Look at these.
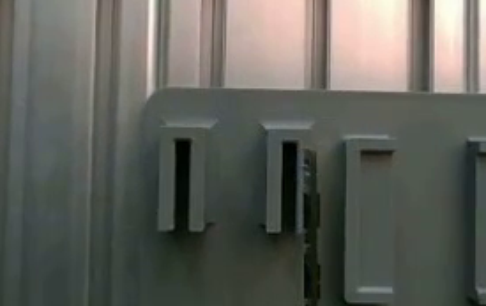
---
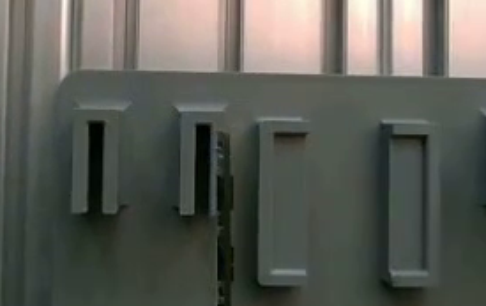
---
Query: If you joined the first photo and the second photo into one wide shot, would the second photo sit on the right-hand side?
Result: yes
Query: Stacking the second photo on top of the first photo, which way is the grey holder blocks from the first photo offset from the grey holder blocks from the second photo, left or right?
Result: right
